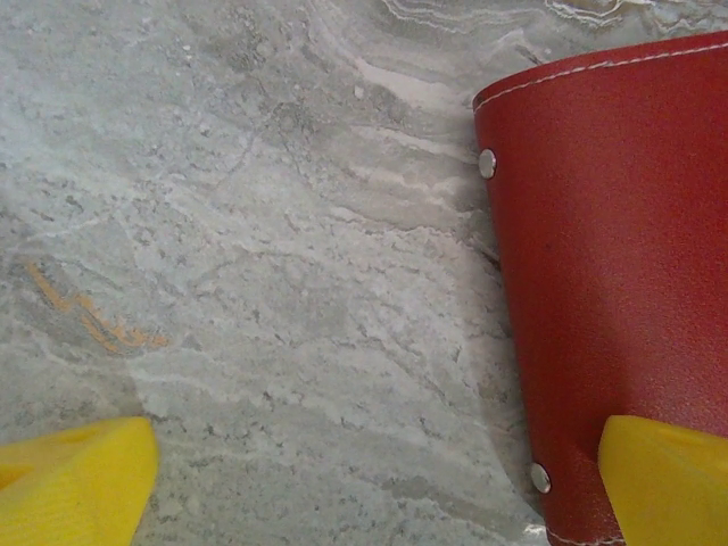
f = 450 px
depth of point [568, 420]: 95 mm
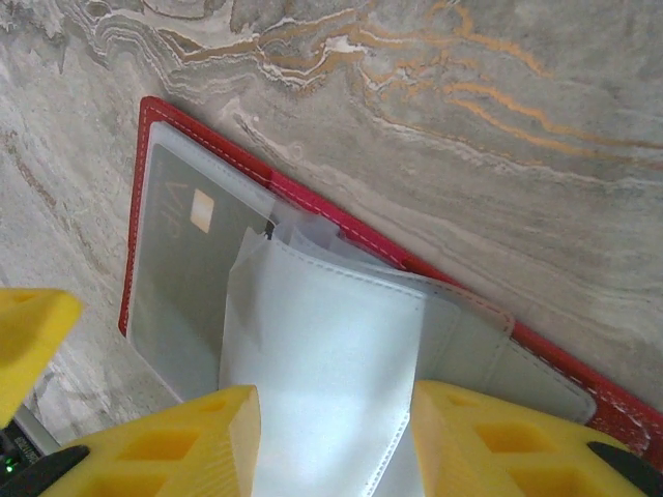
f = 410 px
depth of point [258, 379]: 117 mm
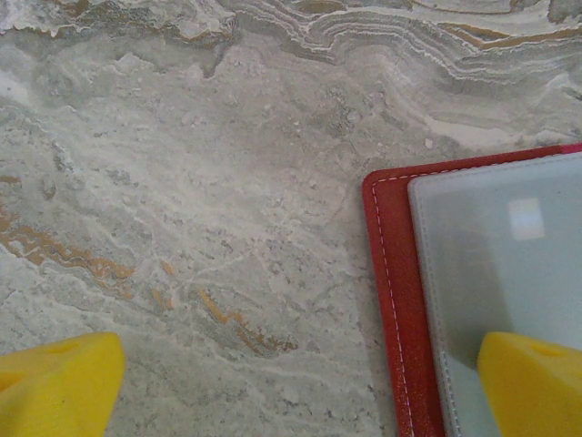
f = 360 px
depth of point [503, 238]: 101 mm
